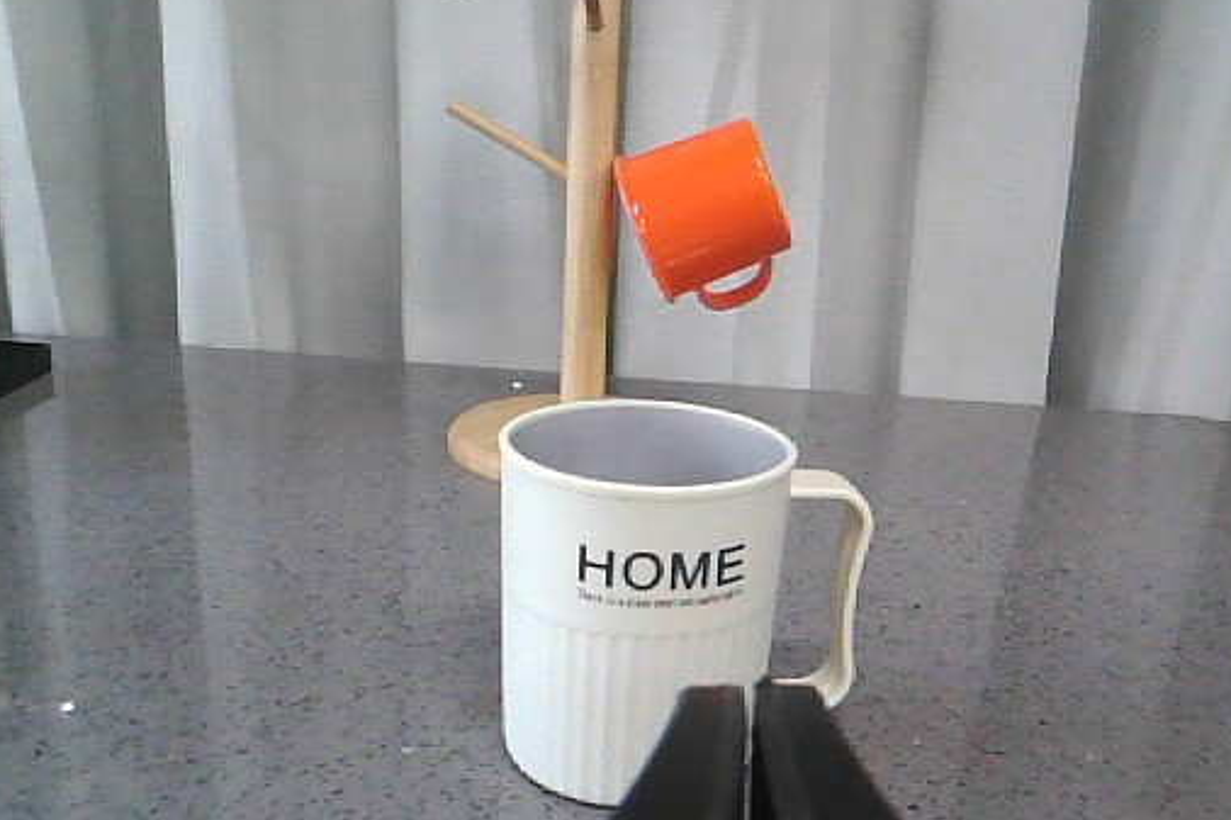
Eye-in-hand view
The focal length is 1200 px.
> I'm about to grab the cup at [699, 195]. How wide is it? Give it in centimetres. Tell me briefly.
The cup at [699, 195] is approximately 6.9 cm in width.
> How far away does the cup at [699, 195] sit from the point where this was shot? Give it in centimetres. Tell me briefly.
Seen from the camera, the cup at [699, 195] lies at a depth of 55.0 cm.
